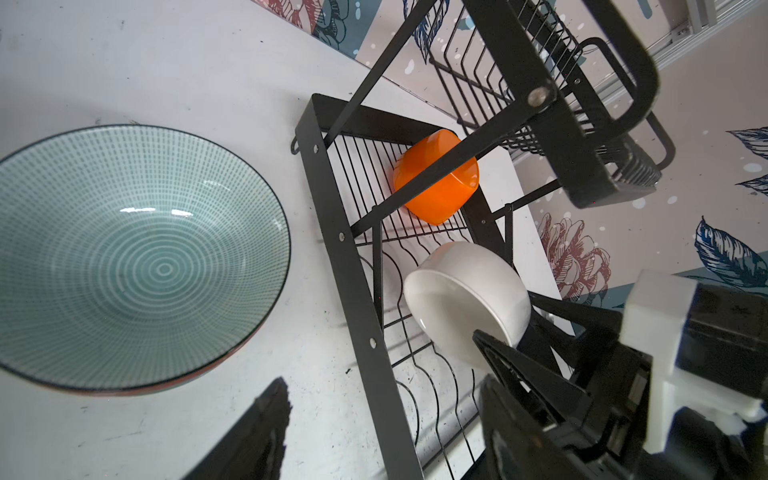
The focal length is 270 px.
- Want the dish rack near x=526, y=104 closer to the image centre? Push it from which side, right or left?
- Right.
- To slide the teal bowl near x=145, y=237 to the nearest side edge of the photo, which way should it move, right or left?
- Left.
